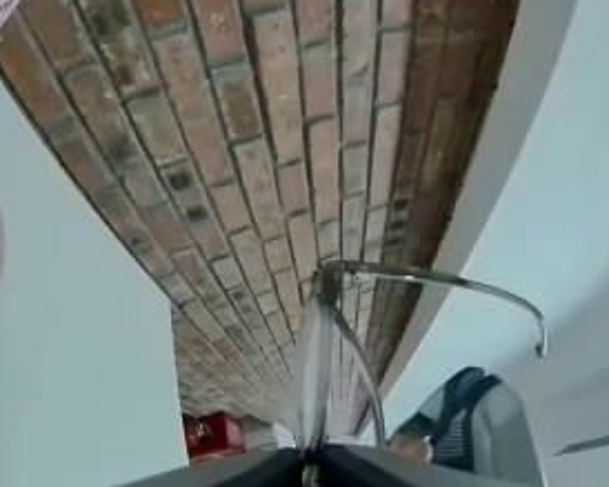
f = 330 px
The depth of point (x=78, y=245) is 43.5 cm.
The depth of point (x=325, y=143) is 57.0 cm.
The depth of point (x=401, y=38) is 46.0 cm.
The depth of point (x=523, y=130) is 48.1 cm.
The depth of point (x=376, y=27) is 43.8 cm.
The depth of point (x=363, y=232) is 81.1 cm.
